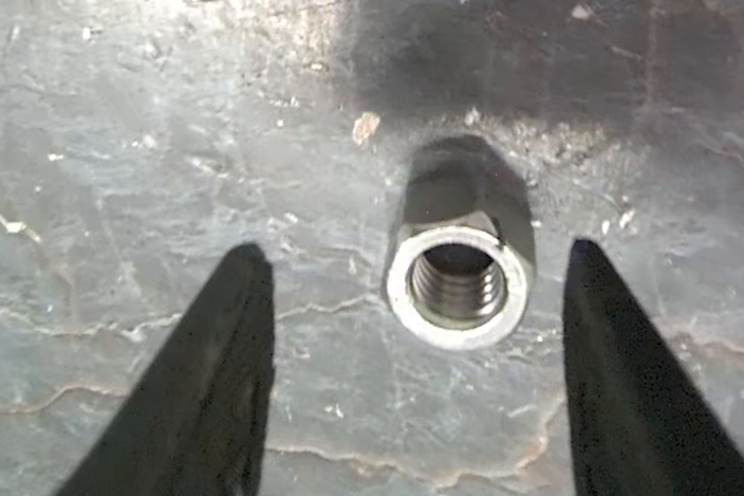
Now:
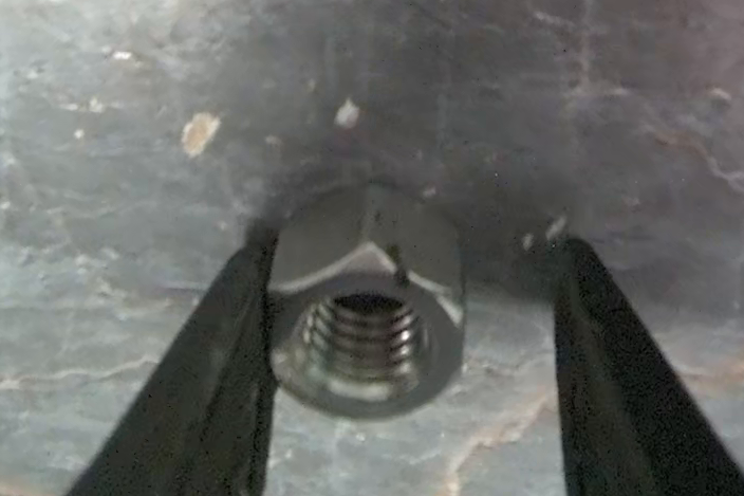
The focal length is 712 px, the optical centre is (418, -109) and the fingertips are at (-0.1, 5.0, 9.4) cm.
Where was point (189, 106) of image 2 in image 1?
[359, 106]
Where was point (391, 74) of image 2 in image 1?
[506, 89]
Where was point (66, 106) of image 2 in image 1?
[273, 102]
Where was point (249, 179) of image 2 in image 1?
[398, 164]
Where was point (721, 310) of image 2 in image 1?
out of view
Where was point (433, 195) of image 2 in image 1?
[536, 184]
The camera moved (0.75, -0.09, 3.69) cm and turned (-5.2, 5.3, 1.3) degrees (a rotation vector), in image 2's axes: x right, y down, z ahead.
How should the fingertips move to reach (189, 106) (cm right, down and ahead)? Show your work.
Match in image 1: (359, 106)
Lens distortion: small
Without the rotation = (359, 106) rotated by (5.2, -5.3, -1.3) degrees = (298, 41)
Disparity in x = 298 - 189 = 109 px
Pixels from centre = 298 - 418 = -120 px
Depth = (focal length * move right - pixels from centre * move ahead) / disparity = (712 * 0.75 - (-120) * 3.69) / 109 = (534 - (-442.8)) / 109 = 976.8 / 109 = 9.0 cm
Right of the camera ~ -2.9 cm
Down from the camera ~ 2.5 cm
Offset = (right, down, depth) - fingertips = (-2.9, 2.5, 9.0) - (-0.1, 5.0, 9.4) = (-2.8, -2.5, -0.4) cm
Would closing now pinch that exact spot? no
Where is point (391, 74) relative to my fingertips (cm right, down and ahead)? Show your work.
Match in image 1: (506, 89)
Lens distortion: small, but non-square pixels can throw off triangulation
Depth ~ 8.7 cm
Right of the camera = (x - centre x) * depth / focal length = (391 - 418) * 8.7 / 712 = -0.3 cm
Down from the camera = (y - centre y) * depth / focal length = (74 - (-109)) * 8.7 / 712 = 2.2 cm
Offset = (right, down, depth) - fingertips = (-0.3, 2.2, 8.7) - (-0.1, 5.0, 9.4) = (-0.2, -2.8, -0.7) cm
Would closing now pinch that exact spot? no
